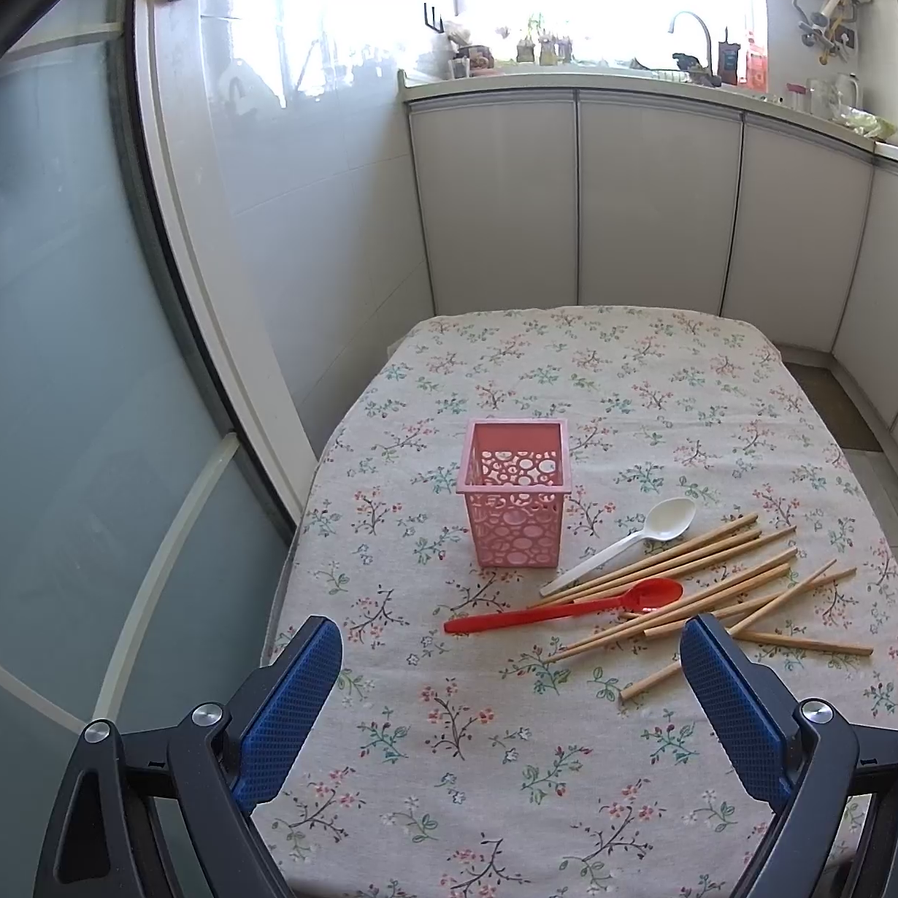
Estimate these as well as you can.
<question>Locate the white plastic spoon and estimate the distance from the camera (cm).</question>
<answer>x=627, y=540, 37.3 centimetres</answer>
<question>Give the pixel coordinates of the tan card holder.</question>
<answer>I can't find the tan card holder in this picture.</answer>
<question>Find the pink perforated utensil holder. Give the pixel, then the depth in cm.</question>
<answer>x=515, y=502, 31.4 centimetres</answer>
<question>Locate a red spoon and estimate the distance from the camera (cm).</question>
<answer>x=569, y=606, 34.0 centimetres</answer>
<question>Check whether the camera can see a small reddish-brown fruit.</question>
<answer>No</answer>
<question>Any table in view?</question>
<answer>Yes</answer>
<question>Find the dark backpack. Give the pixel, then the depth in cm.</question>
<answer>I can't tell, because I don't see any dark backpack.</answer>
